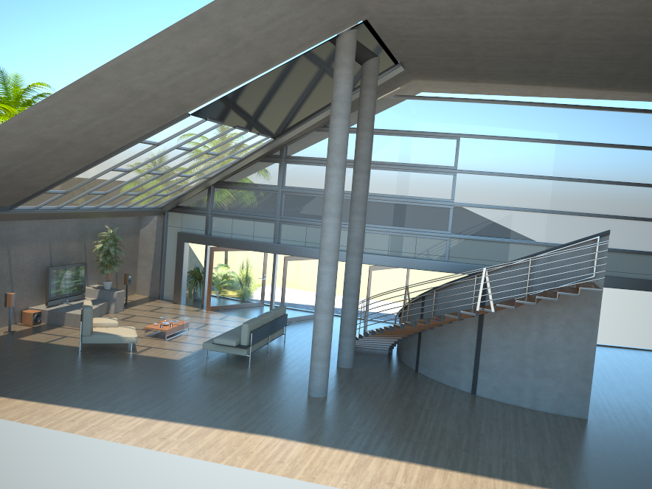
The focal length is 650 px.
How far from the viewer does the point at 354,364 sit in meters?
15.1

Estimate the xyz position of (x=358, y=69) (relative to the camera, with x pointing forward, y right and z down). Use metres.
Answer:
(14.61, 0.73, -3.90)

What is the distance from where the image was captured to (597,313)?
488 inches

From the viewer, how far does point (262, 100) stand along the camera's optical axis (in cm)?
1391

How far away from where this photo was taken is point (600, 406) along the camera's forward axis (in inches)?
533

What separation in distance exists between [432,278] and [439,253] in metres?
14.8

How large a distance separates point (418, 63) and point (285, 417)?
8.88m

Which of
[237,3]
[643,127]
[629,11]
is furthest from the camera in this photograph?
[643,127]

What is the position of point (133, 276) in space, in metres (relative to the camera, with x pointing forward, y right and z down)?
(21.47, -6.33, 1.07)

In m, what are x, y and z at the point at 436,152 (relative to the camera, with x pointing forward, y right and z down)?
(17.98, 3.02, -2.53)

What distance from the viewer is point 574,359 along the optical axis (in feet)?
41.2

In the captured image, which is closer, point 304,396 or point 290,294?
point 304,396

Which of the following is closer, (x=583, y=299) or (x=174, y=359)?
(x=583, y=299)

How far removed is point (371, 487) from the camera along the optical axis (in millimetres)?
8879

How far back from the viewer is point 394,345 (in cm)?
1619

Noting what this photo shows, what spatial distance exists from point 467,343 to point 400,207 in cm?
562

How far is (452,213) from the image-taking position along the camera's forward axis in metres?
18.0

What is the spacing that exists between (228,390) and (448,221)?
8366mm

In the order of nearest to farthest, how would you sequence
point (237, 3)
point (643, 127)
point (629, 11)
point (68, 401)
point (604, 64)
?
point (237, 3) → point (629, 11) → point (68, 401) → point (604, 64) → point (643, 127)

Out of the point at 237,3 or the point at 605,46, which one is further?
the point at 605,46

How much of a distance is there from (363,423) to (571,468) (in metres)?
3.36

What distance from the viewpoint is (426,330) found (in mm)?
14680

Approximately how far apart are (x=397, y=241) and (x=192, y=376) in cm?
750
